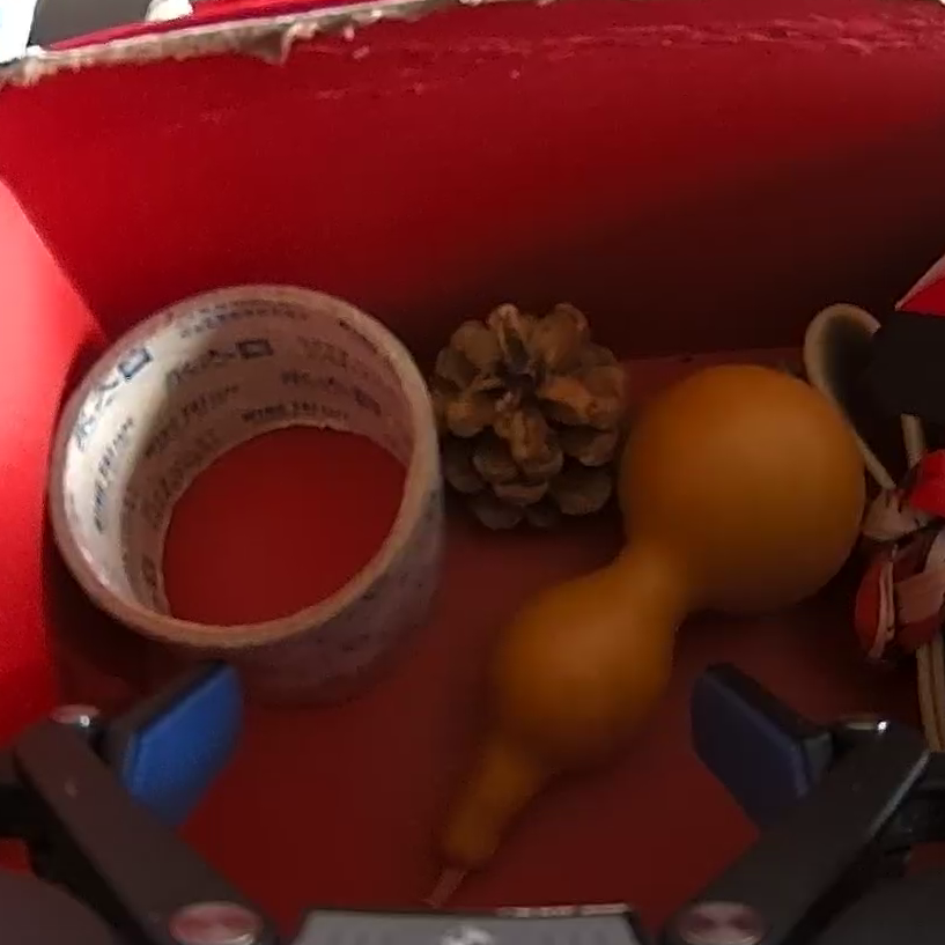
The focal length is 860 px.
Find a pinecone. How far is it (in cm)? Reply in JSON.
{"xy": [529, 414], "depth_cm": 19.1}
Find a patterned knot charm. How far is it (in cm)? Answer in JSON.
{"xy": [910, 576], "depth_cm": 17.2}
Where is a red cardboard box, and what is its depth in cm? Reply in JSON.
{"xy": [8, 275], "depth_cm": 15.0}
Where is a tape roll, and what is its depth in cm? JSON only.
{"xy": [251, 484], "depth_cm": 22.4}
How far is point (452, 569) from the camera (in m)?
0.207
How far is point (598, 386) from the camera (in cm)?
19.6
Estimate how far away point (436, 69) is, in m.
0.140
